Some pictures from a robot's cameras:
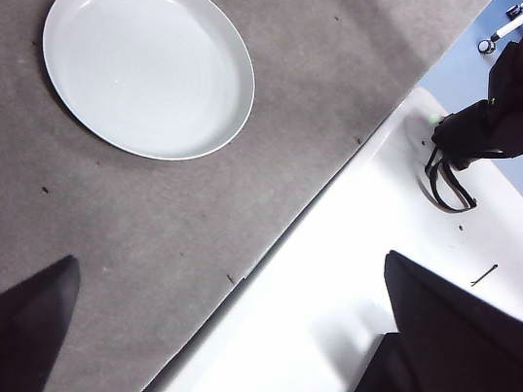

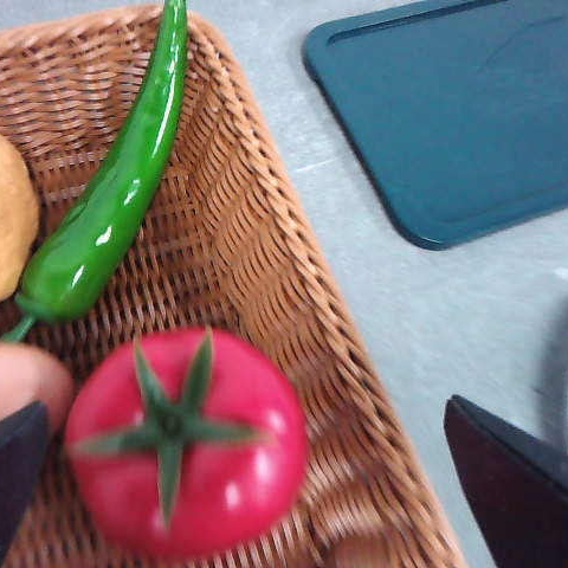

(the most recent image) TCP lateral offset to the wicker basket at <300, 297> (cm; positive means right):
+1.9
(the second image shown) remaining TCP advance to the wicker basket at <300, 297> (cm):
9.4
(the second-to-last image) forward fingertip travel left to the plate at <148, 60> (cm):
29.6
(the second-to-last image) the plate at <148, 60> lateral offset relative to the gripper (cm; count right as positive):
-7.7
